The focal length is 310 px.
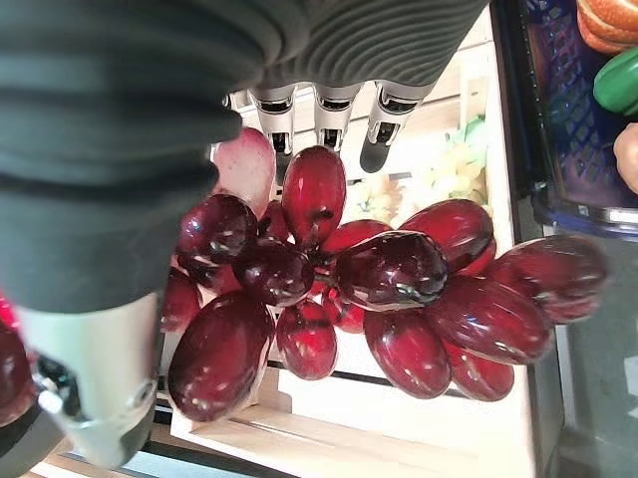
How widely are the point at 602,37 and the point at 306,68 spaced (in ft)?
1.873

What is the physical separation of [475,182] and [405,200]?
0.104 m

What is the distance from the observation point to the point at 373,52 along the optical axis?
0.270ft

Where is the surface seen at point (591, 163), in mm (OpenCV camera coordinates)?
(350, -111, 387)

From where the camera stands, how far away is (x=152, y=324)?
2.53 inches

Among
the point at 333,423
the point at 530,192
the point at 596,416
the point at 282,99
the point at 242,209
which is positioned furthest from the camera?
the point at 596,416

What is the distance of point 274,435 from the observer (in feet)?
1.283

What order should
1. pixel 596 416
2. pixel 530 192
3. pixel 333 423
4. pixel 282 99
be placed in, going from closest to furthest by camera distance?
pixel 282 99, pixel 530 192, pixel 333 423, pixel 596 416

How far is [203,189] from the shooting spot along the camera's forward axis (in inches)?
2.30

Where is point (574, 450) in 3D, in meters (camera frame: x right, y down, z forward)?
(0.486, 0.349, 0.568)

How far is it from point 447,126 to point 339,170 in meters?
0.459

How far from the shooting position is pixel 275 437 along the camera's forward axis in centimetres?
38.4

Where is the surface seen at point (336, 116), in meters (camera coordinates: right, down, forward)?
(0.015, -0.063, 0.144)

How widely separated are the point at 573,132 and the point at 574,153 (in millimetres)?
30

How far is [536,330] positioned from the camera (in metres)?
0.077

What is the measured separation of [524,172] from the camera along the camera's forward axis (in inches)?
13.38

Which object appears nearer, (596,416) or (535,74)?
(535,74)

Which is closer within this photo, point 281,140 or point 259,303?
point 259,303

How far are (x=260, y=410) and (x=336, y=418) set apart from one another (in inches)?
4.48

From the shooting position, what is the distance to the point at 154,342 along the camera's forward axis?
0.067 meters

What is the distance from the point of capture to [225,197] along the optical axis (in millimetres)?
82

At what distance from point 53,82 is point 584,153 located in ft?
1.703
